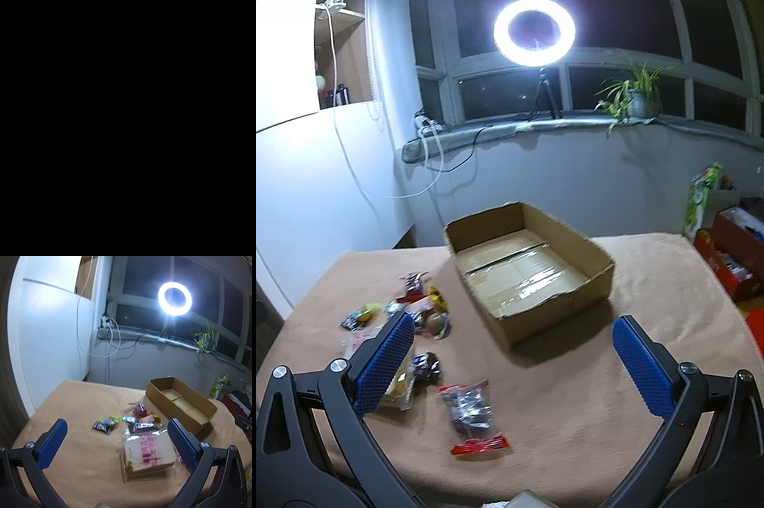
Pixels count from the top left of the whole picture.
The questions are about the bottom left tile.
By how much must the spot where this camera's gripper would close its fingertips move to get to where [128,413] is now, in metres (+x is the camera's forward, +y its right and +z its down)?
(0.236, 0.018, 0.060)

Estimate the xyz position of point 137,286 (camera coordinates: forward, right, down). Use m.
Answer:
(1.161, 0.165, -1.222)

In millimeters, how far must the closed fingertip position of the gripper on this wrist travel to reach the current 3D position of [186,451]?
83

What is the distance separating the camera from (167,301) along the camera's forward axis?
0.696m

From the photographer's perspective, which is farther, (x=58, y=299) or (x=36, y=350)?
(x=58, y=299)

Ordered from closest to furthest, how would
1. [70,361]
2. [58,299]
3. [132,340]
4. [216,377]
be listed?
1. [58,299]
2. [70,361]
3. [132,340]
4. [216,377]

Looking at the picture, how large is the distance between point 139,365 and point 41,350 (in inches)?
26.54

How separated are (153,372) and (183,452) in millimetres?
836

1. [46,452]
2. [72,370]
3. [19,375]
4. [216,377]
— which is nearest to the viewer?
[46,452]

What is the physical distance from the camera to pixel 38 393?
0.309m

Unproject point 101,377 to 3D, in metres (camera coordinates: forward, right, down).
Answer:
(0.923, -0.192, -0.032)

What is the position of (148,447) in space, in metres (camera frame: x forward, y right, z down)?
(0.211, 0.048, 0.131)

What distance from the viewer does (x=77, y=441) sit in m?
0.241

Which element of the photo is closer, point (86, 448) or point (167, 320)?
point (86, 448)

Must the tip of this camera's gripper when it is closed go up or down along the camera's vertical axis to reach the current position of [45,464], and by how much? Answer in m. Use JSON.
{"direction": "down", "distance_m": 0.020}

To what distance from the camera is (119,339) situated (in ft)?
2.556

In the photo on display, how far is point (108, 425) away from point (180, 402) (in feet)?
1.025

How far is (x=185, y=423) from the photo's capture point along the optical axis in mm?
305

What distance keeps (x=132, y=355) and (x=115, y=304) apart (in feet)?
3.060

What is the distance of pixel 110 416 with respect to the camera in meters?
0.325

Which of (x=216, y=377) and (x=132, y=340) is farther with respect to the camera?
(x=216, y=377)

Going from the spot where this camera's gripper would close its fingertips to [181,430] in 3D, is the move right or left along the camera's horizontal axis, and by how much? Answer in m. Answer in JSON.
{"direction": "right", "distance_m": 0.055}

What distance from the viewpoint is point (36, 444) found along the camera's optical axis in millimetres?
58

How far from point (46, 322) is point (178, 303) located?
86.9 centimetres

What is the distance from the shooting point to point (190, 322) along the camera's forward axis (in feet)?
4.385

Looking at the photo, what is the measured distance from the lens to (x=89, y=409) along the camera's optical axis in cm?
35.2
